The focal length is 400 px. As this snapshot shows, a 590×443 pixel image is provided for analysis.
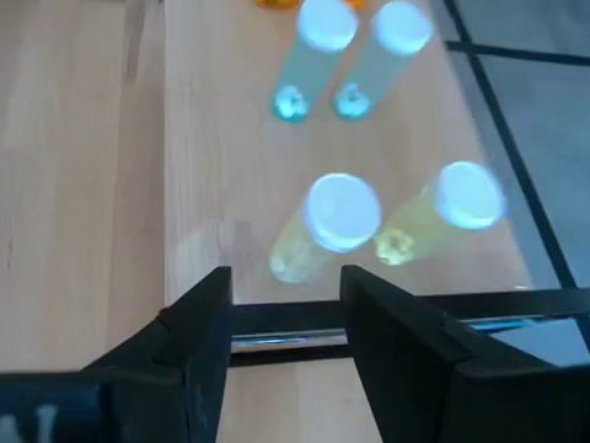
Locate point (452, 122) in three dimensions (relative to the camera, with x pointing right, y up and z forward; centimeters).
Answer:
(10.3, 6.5, 27.1)

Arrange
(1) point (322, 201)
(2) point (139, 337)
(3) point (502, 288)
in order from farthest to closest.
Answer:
(3) point (502, 288) > (1) point (322, 201) > (2) point (139, 337)

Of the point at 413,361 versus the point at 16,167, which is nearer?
the point at 413,361

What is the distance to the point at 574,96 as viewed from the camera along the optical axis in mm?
2131

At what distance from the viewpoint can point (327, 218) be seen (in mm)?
142

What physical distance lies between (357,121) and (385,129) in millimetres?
19

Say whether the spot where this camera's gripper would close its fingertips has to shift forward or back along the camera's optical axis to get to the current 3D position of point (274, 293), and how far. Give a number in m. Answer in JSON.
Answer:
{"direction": "forward", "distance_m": 0.078}

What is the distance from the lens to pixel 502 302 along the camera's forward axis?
190 mm

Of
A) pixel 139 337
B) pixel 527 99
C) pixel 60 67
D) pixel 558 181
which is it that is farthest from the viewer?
pixel 527 99

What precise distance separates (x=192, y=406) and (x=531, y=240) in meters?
1.855

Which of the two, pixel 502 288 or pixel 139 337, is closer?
pixel 139 337

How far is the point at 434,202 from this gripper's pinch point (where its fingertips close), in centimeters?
8.5

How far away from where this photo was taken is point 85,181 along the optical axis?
1.082 ft

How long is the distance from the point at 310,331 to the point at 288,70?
0.137m

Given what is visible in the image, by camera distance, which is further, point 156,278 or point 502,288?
point 156,278

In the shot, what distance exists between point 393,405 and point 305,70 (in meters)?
0.169

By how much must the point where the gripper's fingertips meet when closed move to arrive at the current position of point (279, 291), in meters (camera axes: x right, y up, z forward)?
(-0.007, -0.015, 0.080)

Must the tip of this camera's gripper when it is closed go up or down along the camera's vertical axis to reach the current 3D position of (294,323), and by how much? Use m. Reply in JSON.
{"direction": "down", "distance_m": 0.021}

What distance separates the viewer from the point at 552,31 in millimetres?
2334

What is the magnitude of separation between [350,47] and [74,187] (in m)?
0.251

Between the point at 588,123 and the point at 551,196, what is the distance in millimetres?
575

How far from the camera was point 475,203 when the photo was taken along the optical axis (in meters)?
0.165

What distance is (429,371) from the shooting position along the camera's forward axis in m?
0.070

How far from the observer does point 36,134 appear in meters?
0.332

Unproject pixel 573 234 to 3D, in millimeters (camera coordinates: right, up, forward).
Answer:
(1134, -53, 1735)

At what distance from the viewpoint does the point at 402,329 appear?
3.09 inches

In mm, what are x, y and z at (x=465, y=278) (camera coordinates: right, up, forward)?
(91, -31, 223)
